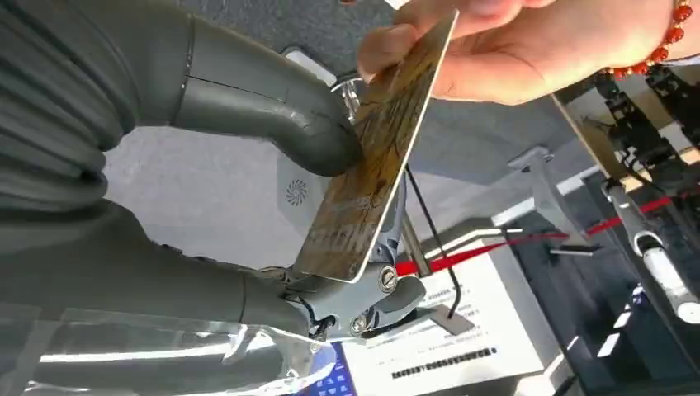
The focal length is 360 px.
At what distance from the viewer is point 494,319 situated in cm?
507.2

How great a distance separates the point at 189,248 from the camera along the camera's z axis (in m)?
2.723

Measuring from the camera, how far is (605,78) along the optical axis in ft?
5.381

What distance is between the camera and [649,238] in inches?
58.52

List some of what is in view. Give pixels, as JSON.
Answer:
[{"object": "card", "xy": [376, 157]}]
